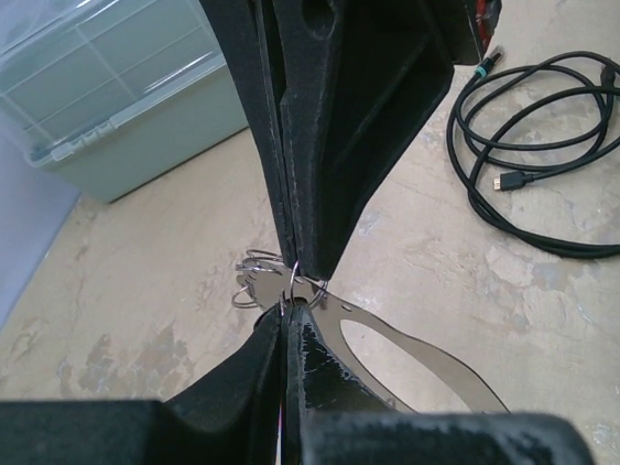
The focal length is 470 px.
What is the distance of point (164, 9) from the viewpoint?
0.48 m

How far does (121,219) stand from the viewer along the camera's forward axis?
0.62 meters

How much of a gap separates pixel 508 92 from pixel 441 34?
1.288ft

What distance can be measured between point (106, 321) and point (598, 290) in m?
0.48

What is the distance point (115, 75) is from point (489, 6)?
1.561 ft

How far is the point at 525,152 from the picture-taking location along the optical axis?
1.421 feet

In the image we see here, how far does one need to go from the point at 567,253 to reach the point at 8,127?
578mm

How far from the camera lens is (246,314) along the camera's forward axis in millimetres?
458

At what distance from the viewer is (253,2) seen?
11.3 cm

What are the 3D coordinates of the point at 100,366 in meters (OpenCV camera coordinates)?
(-0.220, 0.140, 0.495)

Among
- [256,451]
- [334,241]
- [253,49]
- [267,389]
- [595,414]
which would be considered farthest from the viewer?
[595,414]

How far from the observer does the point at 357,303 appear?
16.39 inches

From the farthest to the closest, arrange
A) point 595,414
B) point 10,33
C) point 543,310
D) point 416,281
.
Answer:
point 10,33
point 416,281
point 543,310
point 595,414

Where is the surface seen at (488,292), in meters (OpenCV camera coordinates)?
(0.143, 0.048, 0.375)

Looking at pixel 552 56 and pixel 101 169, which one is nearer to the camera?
pixel 552 56

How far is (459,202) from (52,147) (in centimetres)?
45.9

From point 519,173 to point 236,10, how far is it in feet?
1.18

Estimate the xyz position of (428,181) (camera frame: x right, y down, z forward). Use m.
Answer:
(0.115, -0.050, 0.459)

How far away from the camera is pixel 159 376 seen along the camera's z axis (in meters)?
0.46

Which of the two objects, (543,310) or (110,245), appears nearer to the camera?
(543,310)

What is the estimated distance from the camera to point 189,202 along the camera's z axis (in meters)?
0.58

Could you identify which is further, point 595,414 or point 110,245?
point 110,245

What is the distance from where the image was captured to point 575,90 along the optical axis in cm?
43.0
